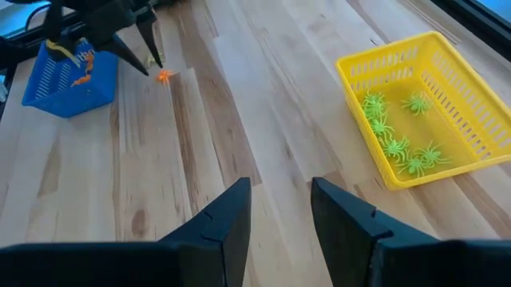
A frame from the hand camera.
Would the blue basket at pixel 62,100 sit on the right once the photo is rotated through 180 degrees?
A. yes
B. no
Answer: A.
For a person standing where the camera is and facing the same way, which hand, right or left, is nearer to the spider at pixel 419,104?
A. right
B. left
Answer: A.
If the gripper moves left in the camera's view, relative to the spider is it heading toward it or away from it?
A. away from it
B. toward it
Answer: A.
